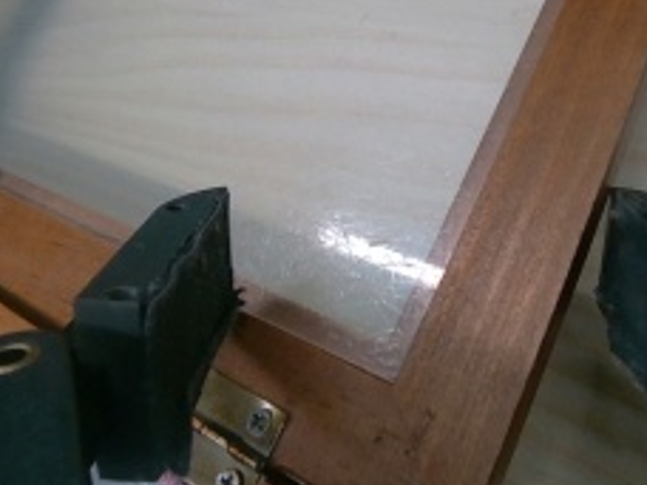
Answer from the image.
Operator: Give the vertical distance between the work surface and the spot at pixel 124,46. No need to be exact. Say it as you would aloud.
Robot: Zero centimetres
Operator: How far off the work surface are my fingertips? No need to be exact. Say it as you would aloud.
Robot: Three centimetres
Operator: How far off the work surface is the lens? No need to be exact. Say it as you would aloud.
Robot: Thirteen centimetres
